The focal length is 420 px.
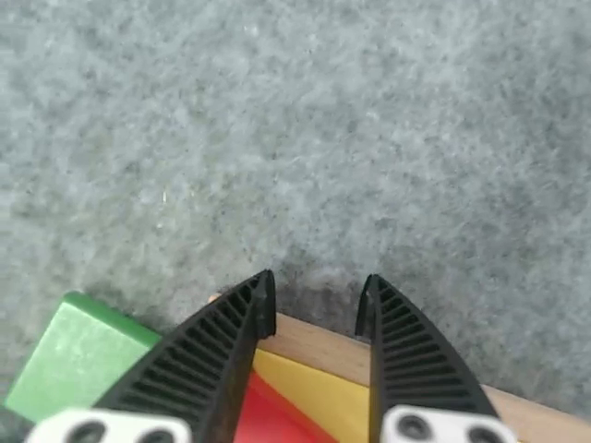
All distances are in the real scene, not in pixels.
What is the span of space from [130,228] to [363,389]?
0.287 ft

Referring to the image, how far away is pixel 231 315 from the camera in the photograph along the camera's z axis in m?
0.108

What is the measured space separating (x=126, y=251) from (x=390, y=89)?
3.84 inches

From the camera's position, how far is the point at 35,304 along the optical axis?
0.438 ft

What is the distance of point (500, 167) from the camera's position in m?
0.132

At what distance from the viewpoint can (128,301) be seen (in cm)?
13.2

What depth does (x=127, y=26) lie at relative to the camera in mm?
134

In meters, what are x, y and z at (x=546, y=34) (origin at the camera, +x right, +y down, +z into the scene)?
(0.081, -0.058, 0.133)

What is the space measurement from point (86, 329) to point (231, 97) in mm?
82

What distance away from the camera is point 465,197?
5.20 inches

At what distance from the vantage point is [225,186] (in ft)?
0.432

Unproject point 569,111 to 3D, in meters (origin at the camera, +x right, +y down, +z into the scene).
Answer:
(0.088, -0.033, 0.132)

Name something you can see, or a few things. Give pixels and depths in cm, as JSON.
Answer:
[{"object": "square wooden tray", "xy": [323, 344], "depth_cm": 12.8}]

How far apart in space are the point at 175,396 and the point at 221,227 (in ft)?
0.190

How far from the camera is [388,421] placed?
0.072 meters
